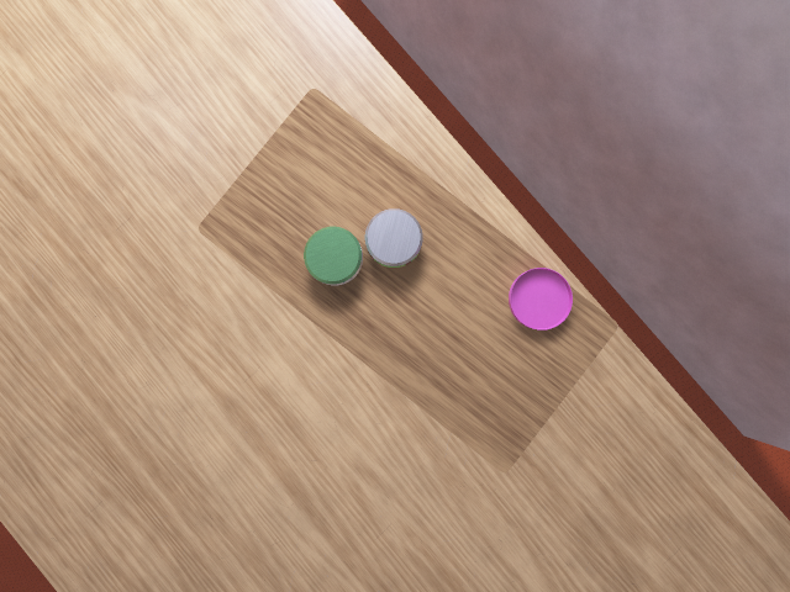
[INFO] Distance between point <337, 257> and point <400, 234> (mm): 97
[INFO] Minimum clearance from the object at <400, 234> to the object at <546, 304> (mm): 148
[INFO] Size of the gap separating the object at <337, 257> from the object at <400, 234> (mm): 8
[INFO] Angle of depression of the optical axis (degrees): 87
